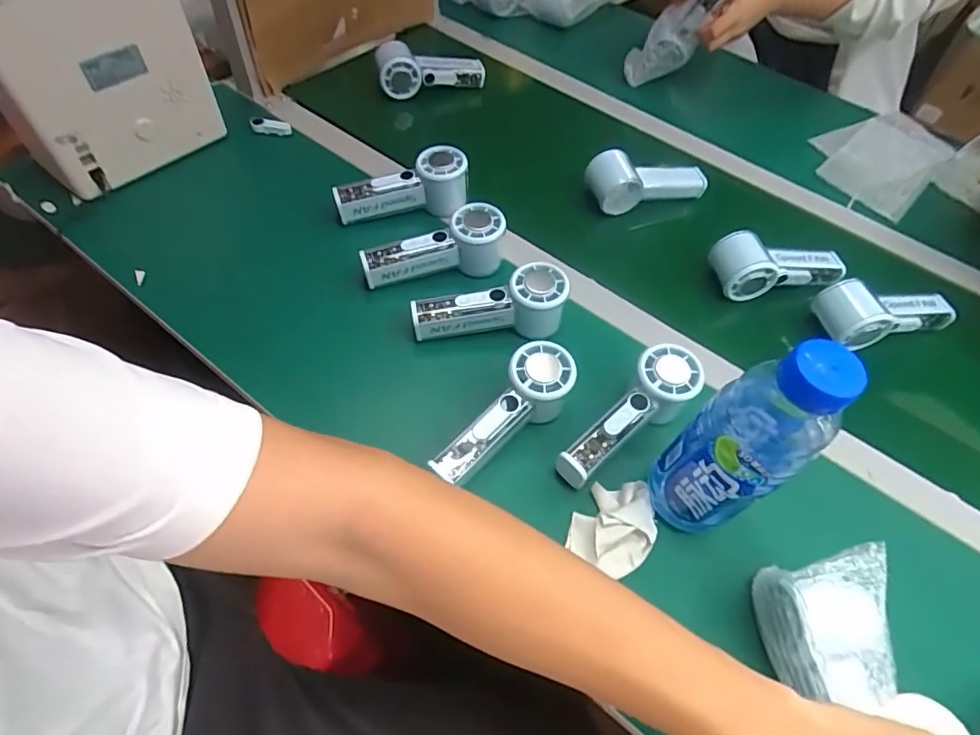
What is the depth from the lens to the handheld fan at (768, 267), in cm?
59.7
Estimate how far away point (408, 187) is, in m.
0.588
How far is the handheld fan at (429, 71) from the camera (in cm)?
75.8
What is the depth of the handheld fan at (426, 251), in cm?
56.3
